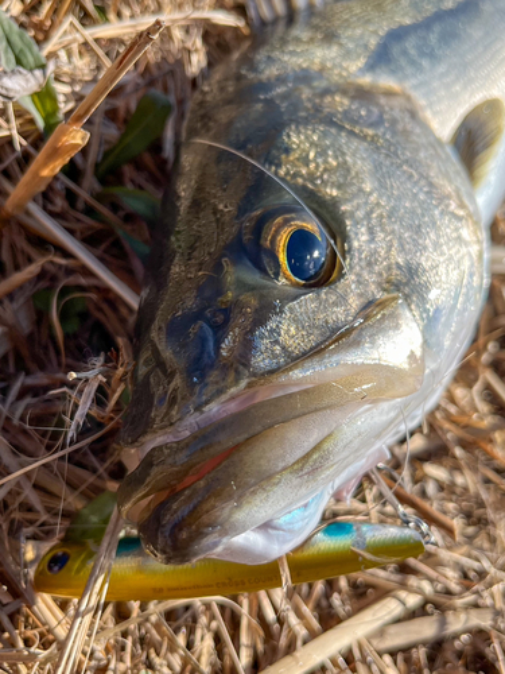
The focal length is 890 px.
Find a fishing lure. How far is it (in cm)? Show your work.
Pixel: (221, 573)
Edge pixels: (35, 581), (423, 549)
Size in pixels = √((423 - 35)² + (581 - 549)²) = 389 px
True size ≈ 12.3 cm
Depth = focal length × true size / size in pixels = 890 × 12.3 / 389 = 28.1 cm
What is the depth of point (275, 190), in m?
0.245
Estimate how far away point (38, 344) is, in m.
0.334
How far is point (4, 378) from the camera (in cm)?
32.6
